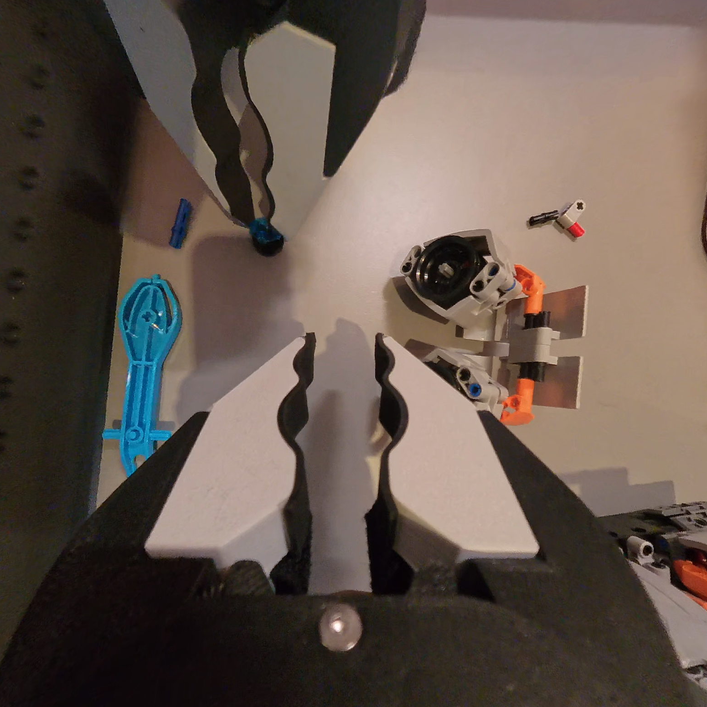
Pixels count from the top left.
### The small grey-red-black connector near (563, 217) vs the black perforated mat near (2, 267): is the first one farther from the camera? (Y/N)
Y

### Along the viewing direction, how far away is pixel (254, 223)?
Looks like 18.2 cm.

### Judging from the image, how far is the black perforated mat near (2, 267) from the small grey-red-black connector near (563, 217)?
It's about 27.8 cm.

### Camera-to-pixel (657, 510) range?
Roughly 19.7 cm from the viewpoint.

